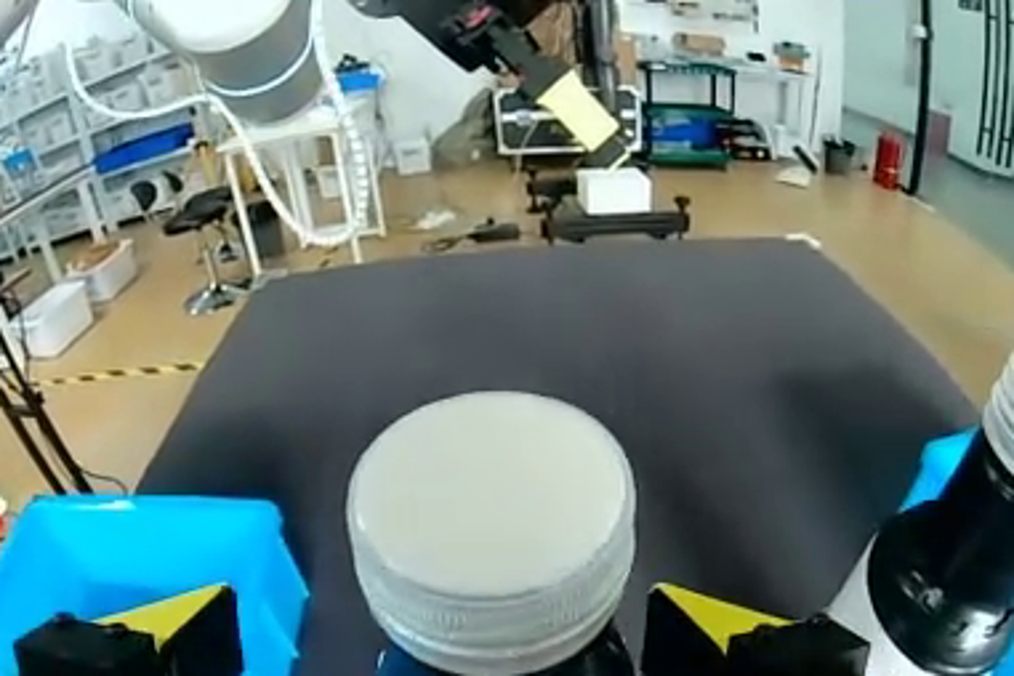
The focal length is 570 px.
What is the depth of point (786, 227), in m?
2.522
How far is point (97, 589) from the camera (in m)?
0.278
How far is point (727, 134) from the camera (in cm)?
346.7
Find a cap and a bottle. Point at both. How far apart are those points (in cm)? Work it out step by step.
Cap: pixel (488, 514), depth ≈ 7.2 cm
Bottle: pixel (898, 602), depth ≈ 11.2 cm
Offset across the image ≈ 12.1 cm
Depth offset = 11.2 - 7.2 = 4.0 cm
Total distance = √(offset across the image² + depth offset²) = √(12.1² + 4.0²) = 12.7 cm
